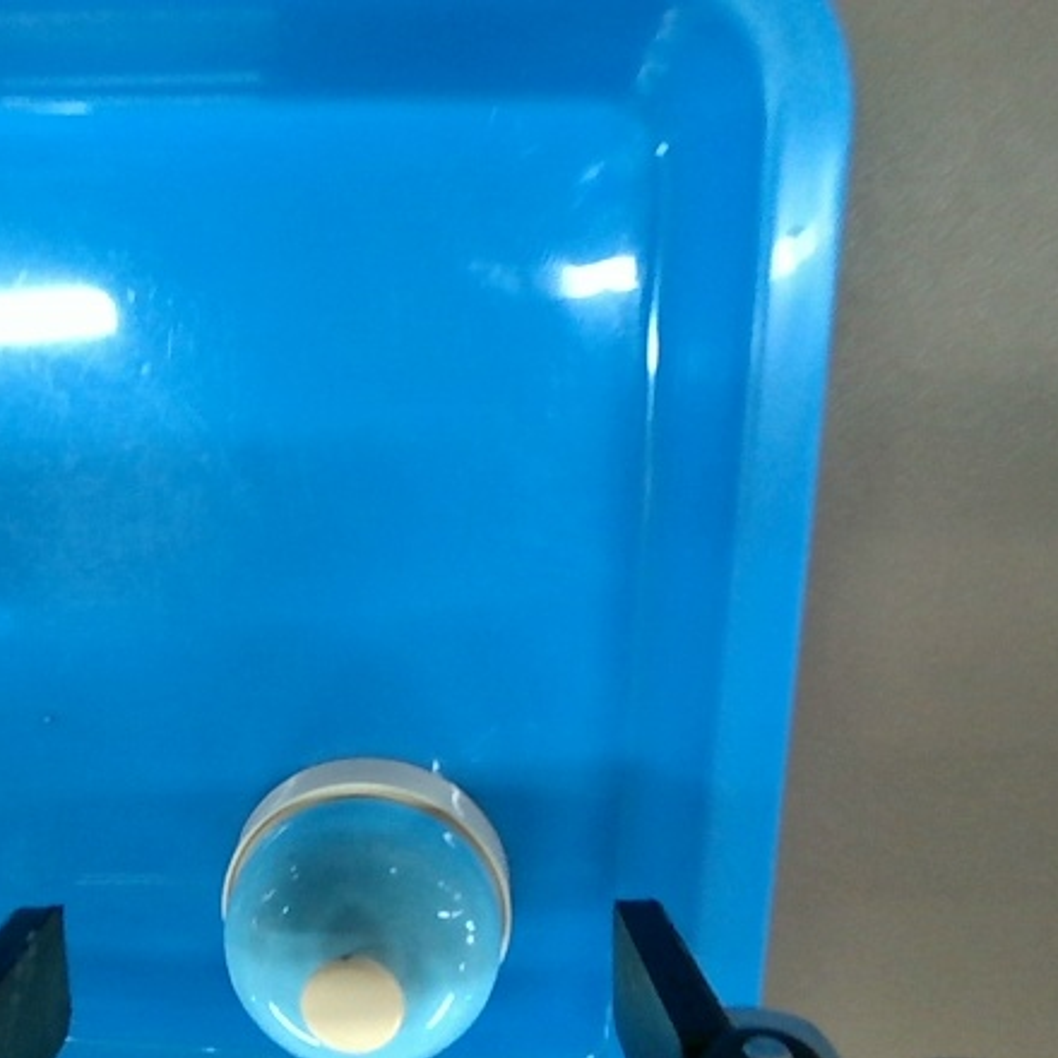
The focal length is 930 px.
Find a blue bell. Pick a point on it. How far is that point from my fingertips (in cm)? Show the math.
Where the fingertips would meet: at (338, 919), depth ≈ 16.4 cm
Blue bell: at (366, 914), depth ≈ 17.8 cm
Forward = object depth - fingertip depth = 17.8 - 16.4 = 1.4 cm
Right of the fingertips ≈ 0.4 cm
Down from the fingertips ≈ 0.4 cm
Total distance = sqrt(forward^2 + right^2 + down^2) = sqrt(1.4^2 + 0.4^2 + 0.4^2) = 1.5 cm
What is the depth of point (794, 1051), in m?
0.102
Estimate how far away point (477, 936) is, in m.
0.185
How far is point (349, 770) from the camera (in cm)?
20.4
